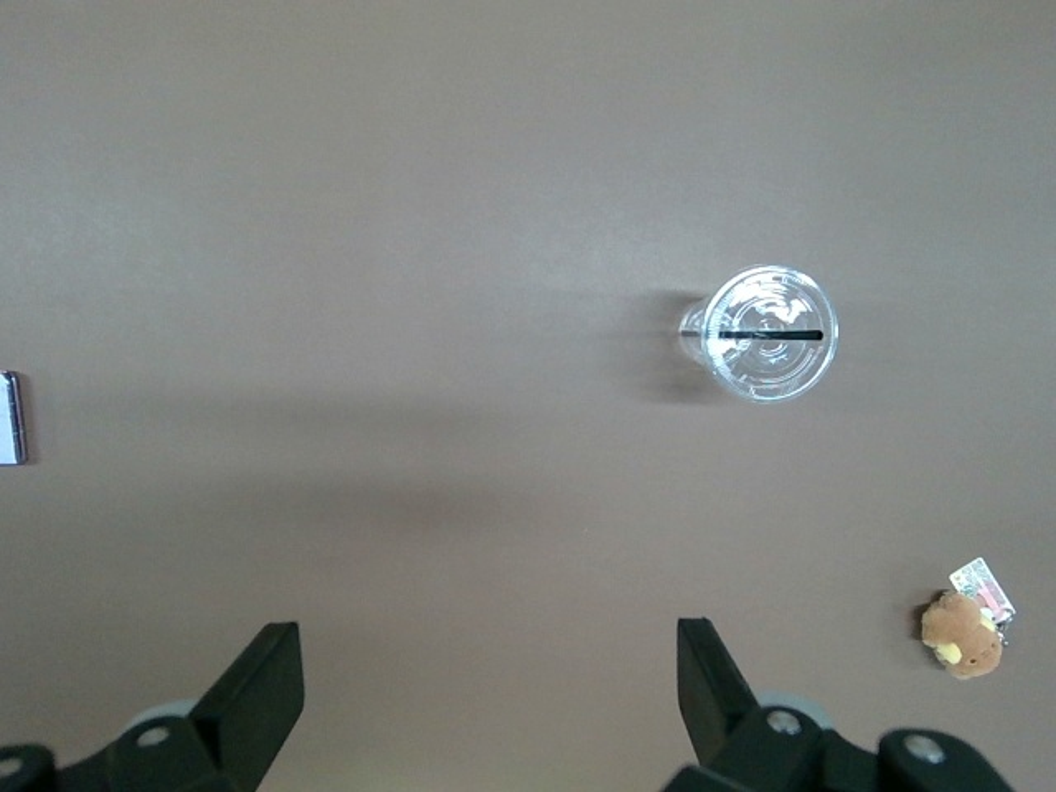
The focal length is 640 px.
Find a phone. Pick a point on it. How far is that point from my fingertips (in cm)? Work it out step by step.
Where the fingertips would meet: pixel (490, 631), depth: about 16.4 cm
Phone: pixel (12, 429), depth: about 57.6 cm
Forward = object depth - fingertip depth = 57.6 - 16.4 = 41.2 cm
Right of the fingertips: about -46.3 cm
Down from the fingertips: about -3.1 cm
Distance = sqrt(forward^2 + right^2 + down^2) = sqrt(41.2^2 + (-46.3)^2 + (-3.1)^2) = 62.1 cm
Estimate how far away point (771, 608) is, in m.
0.621
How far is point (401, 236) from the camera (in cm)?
57.7
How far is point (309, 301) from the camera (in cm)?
58.3
